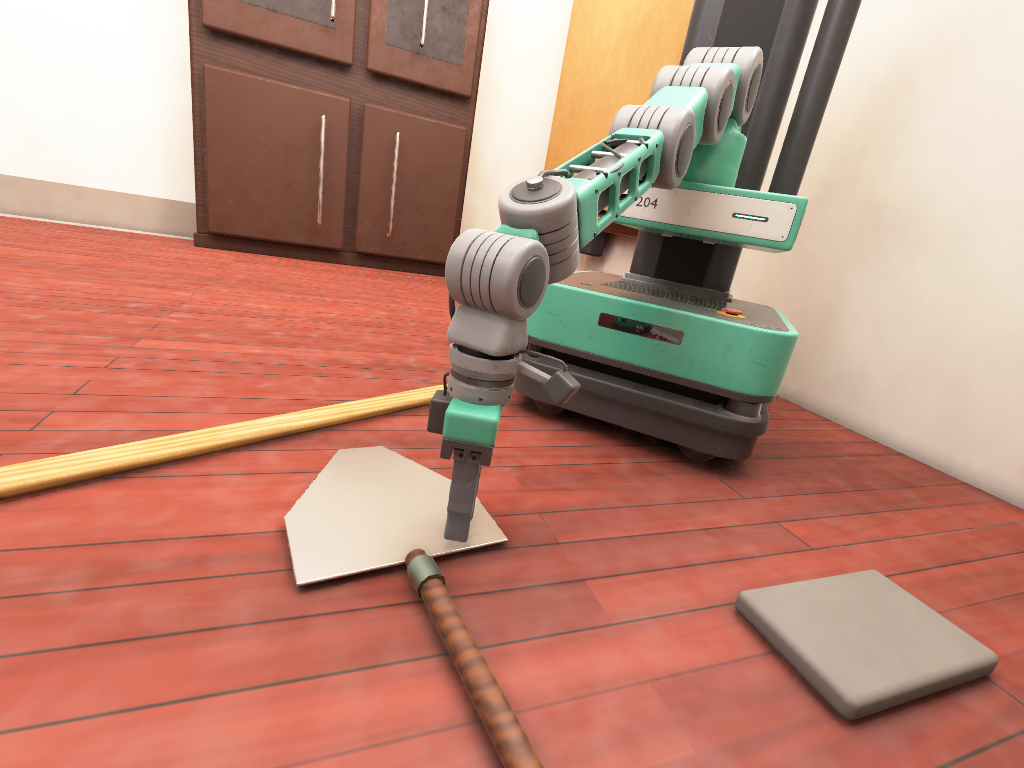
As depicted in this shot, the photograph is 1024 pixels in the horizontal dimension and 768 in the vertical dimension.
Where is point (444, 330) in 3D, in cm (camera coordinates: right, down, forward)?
(-20.2, -16.0, 145.7)

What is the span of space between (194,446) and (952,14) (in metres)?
1.639

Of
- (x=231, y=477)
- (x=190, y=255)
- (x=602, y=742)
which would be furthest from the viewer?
(x=190, y=255)

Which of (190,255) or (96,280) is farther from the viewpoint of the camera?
(190,255)

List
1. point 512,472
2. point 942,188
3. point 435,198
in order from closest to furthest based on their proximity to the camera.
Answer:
point 512,472 → point 942,188 → point 435,198

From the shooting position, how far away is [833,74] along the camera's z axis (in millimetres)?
856

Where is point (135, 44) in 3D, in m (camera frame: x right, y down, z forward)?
(-1.564, -1.410, 2.018)

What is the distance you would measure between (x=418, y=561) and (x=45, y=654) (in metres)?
0.271

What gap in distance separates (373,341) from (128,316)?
529 millimetres

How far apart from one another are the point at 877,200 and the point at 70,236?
8.805 feet

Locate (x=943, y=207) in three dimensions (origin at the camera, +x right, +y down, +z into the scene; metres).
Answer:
(0.917, -0.375, 1.033)

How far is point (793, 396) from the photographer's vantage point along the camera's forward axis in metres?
1.340

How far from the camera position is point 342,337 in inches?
47.67

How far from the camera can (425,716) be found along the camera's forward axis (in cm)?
35.0

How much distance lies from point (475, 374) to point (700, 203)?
0.563 metres

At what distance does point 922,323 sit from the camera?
1.061m

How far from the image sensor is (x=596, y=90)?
6.966ft

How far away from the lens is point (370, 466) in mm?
629

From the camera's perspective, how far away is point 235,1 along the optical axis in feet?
6.139

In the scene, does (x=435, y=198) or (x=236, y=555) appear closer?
(x=236, y=555)

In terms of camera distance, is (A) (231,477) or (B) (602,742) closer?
(B) (602,742)

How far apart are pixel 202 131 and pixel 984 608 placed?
2683 millimetres

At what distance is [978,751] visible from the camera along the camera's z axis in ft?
1.309
